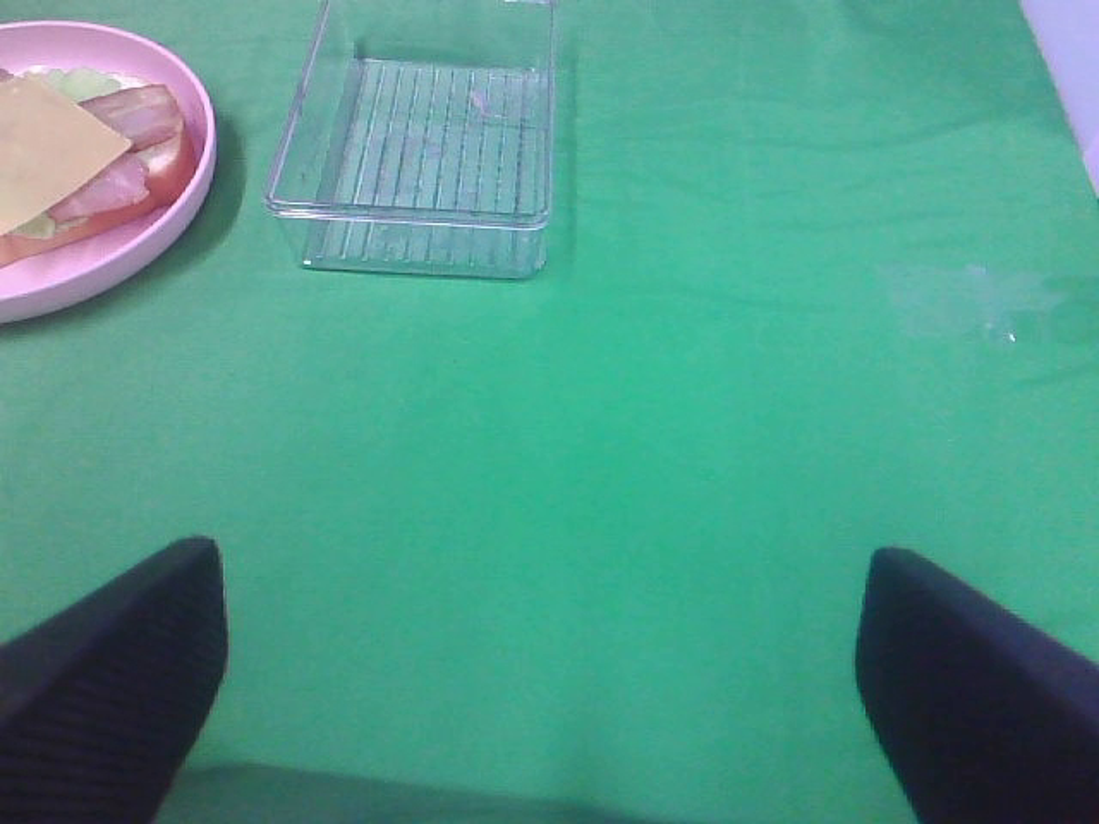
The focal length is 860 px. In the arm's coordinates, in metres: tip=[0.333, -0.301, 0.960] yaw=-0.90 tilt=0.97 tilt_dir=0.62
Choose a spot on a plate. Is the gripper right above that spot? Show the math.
Plate: at (40, 284)
Where the gripper would land: below the picture
Error right in the picture ≈ -0.222 m
Error up in the picture ≈ 0.231 m
Picture right, in the arm's axes = (cos(yaw), sin(yaw)) = (cos(-0.90), sin(-0.90)) = (0.622, -0.783)
Picture up, in the arm's axes = (-sin(yaw), cos(yaw)) = (0.783, 0.622)
Move = error right × picture right + error up × picture up = -0.222 × (0.622, -0.783) + 0.231 × (0.783, 0.622) = (0.043, 0.318) m
New position = tip + move = (0.333, -0.301) + (0.043, 0.318) = (0.376, 0.017) m
Distance to move = √(0.043² + 0.318²) = 0.321 m
Lined up (within 0.02 m)? 0.321 ≥ 0.02, so no
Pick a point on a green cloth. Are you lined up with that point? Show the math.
Green cloth: at (546, 527)
Where the gripper would land: below the picture
Error right in the picture ≈ 0.019 m
Error up in the picture ≈ 0.111 m
Picture right, in the arm's axes = (cos(yaw), sin(yaw)) = (cos(-0.90), sin(-0.90)) = (0.622, -0.783)
Picture up, in the arm's axes = (-sin(yaw), cos(yaw)) = (0.783, 0.622)
Move = error right × picture right + error up × picture up = 0.019 × (0.622, -0.783) + 0.111 × (0.783, 0.622) = (0.099, 0.054) m
New position = tip + move = (0.333, -0.301) + (0.099, 0.054) = (0.432, -0.247) m
Distance to move = √(0.099² + 0.054²) = 0.113 m
Lined up (within 0.02 m)? 0.113 ≥ 0.02, so no
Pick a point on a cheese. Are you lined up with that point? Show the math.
Cheese: at (55, 146)
Where the gripper would land: below the picture
Error right in the picture ≈ -0.225 m
Error up in the picture ≈ 0.297 m
Picture right, in the arm's axes = (cos(yaw), sin(yaw)) = (cos(-0.90), sin(-0.90)) = (0.622, -0.783)
Picture up, in the arm's axes = (-sin(yaw), cos(yaw)) = (0.783, 0.622)
Move = error right × picture right + error up × picture up = -0.225 × (0.622, -0.783) + 0.297 × (0.783, 0.622) = (0.093, 0.361) m
New position = tip + move = (0.333, -0.301) + (0.093, 0.361) = (0.426, 0.060) m
Distance to move = √(0.093² + 0.361²) = 0.373 m
Lined up (within 0.02 m)? 0.373 ≥ 0.02, so no
